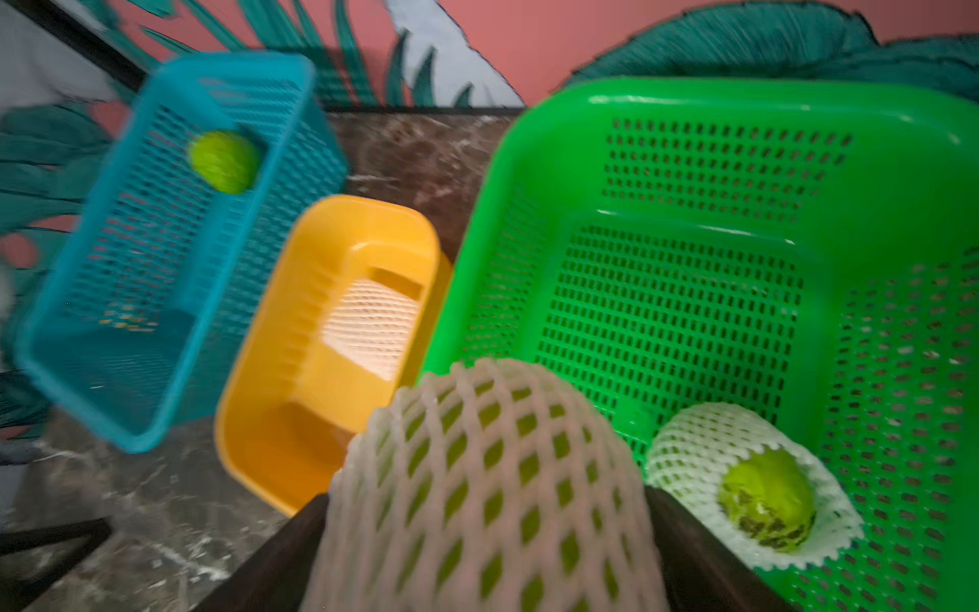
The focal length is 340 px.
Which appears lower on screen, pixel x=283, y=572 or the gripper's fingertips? pixel x=283, y=572
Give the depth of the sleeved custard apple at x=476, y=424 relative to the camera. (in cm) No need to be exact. around 7 cm
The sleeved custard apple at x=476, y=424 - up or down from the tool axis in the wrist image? up
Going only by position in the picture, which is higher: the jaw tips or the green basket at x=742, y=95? the green basket at x=742, y=95
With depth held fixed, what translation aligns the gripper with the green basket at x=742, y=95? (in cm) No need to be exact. right: 14 cm / up: 10 cm
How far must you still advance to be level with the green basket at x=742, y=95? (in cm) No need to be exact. around 16 cm
